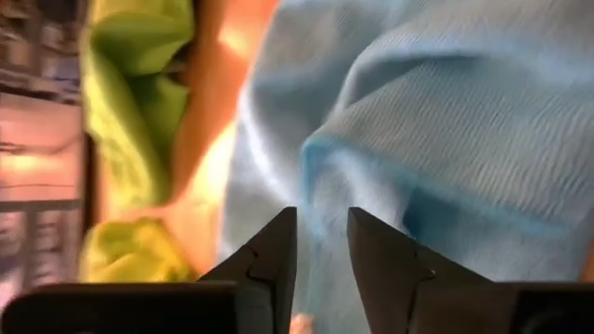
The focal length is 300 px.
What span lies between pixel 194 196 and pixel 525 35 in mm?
249

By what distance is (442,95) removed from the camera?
0.397 feet

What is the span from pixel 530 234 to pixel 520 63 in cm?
5.9

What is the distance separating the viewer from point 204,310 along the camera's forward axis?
0.035m

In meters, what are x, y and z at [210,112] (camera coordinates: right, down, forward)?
(-0.078, -0.050, 0.262)

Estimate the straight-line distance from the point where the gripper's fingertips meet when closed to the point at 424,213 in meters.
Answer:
0.044

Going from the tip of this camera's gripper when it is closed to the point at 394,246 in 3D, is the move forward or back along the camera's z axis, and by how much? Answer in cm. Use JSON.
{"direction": "back", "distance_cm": 3.6}

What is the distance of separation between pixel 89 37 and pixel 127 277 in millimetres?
217

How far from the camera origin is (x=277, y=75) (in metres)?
0.172

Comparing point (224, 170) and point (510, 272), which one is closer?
point (510, 272)

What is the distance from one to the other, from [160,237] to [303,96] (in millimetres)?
216

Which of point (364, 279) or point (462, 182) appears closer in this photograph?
point (364, 279)

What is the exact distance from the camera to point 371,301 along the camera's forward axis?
0.276 ft

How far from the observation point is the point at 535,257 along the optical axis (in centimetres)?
10.3

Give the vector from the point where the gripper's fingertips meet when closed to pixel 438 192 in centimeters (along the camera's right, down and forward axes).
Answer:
(4.5, -1.0, 0.9)

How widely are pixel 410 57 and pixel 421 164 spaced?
46 mm

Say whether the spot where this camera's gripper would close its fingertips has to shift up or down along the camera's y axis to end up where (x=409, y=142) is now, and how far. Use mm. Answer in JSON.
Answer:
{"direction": "up", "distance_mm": 30}

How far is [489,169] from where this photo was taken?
109 millimetres

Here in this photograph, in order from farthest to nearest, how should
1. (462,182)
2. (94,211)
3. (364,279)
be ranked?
(94,211) > (462,182) > (364,279)

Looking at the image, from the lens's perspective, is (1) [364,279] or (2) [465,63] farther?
(2) [465,63]

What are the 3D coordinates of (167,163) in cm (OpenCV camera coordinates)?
(-13.1, -0.6, 29.8)

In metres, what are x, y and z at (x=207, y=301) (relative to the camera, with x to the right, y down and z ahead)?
(-0.011, 0.015, 0.035)

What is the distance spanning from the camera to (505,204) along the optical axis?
0.344 ft

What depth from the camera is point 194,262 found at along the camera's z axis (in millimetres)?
261

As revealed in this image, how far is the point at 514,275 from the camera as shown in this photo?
0.107m

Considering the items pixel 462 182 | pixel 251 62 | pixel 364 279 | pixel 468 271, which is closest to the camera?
pixel 468 271

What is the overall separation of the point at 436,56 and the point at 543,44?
0.034m
